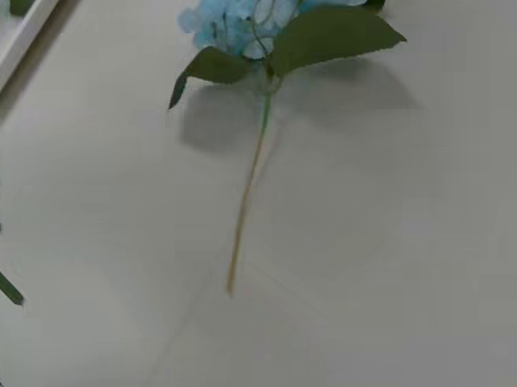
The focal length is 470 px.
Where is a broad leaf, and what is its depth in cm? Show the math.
Pixel: (326, 33)
Opposite edges: (273, 49), (382, 20)
Span in the image = sqrt((382 - 273)**2 + (49 - 20)**2) = 113 px
True span ~ 8.5 cm
Depth = focal length * true span / span in the image = 470 * 8.5 / 113 = 35.4 cm
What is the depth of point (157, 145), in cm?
48.4
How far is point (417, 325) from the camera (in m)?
0.314
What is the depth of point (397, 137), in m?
0.365
